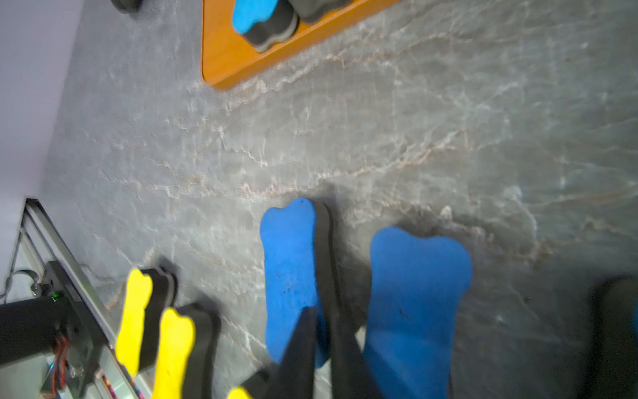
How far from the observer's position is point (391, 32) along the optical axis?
120mm

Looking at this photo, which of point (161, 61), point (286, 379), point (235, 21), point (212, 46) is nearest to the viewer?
point (286, 379)

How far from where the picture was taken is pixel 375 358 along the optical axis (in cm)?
7.9

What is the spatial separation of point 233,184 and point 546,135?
0.172m

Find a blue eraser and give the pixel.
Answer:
[290, 269]

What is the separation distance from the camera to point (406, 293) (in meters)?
0.080

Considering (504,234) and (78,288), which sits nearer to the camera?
(504,234)

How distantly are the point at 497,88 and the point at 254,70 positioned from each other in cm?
14.6

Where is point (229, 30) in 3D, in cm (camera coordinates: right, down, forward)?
(-7.0, -11.8, 17.3)

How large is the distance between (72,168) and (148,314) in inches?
12.42

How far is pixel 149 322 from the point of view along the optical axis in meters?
0.172

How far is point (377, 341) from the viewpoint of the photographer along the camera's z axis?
0.080 metres

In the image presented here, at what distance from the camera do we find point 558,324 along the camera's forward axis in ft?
0.261

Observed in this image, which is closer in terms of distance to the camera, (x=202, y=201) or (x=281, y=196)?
(x=281, y=196)

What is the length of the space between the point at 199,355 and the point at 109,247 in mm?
194

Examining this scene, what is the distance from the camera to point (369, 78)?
12.3 cm

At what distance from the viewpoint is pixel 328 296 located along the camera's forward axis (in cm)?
9.9

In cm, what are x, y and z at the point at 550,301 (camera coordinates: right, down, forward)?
(8.4, 3.6, 8.1)
